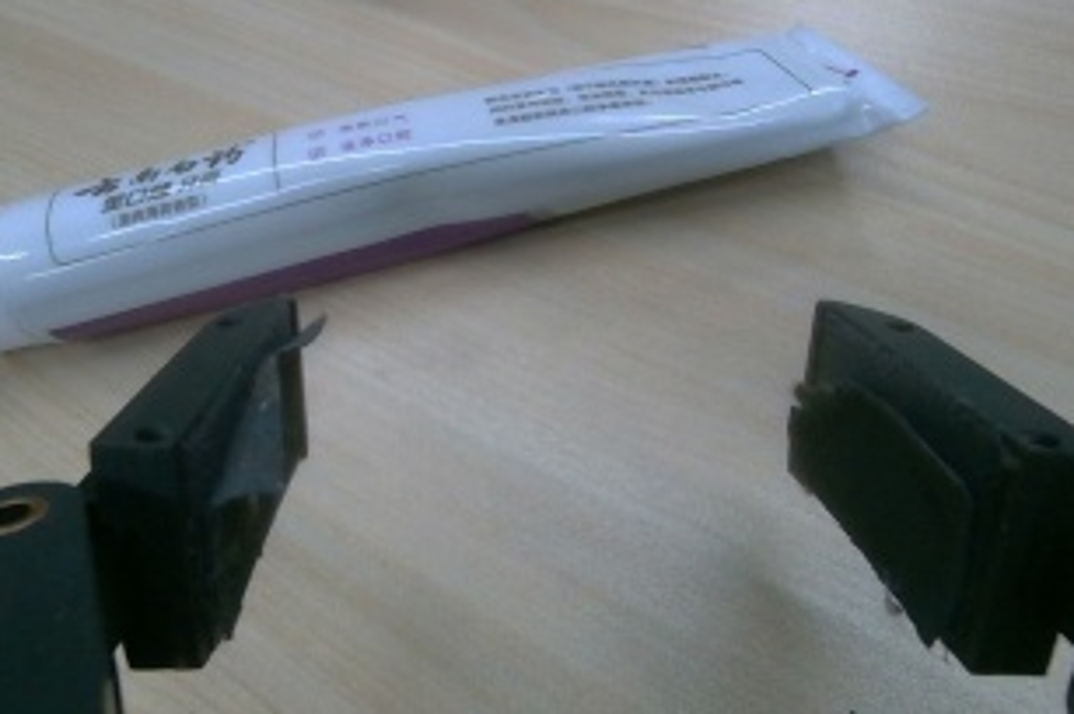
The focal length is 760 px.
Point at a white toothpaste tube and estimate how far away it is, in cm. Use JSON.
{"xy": [320, 201], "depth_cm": 14.4}
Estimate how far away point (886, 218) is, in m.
0.156
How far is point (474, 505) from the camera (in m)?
0.135
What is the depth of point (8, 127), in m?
0.209
